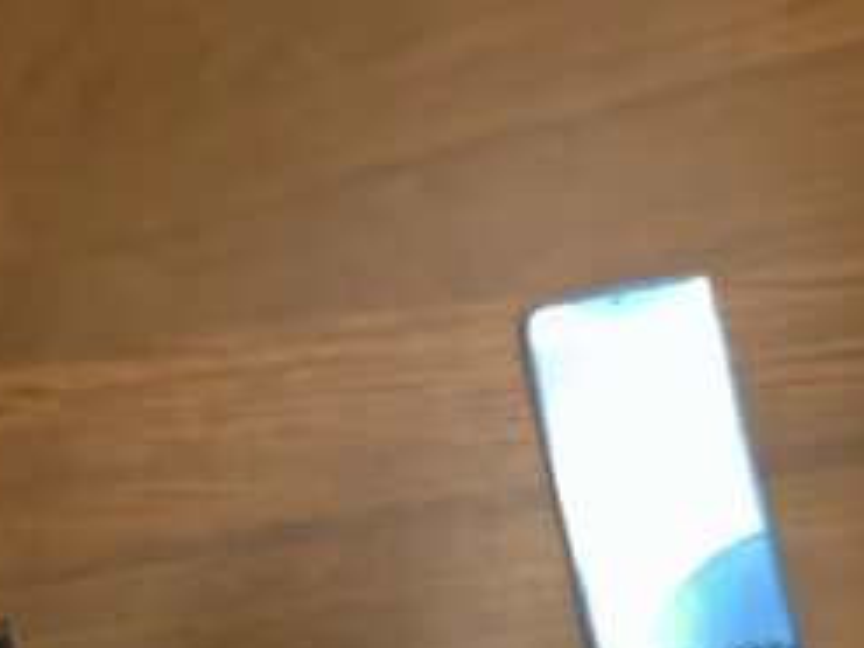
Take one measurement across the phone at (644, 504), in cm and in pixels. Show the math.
True span ≈ 7.5 cm
Edges: (564, 522), (758, 479)
Apparent span = √((758 - 564)² + (522 - 479)²) = 199 px
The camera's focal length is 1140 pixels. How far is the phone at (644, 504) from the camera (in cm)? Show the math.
Distance = focal length × true span / apparent span = 1140 × 7.5 / 199 = 43.0 cm
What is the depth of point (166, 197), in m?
0.437
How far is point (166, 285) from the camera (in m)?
0.428
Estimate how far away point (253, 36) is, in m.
0.458
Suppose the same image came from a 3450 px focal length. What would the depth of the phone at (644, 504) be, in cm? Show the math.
Distance = focal length × true span / apparent span = 3450 × 7.5 / 199 = 130.0 cm
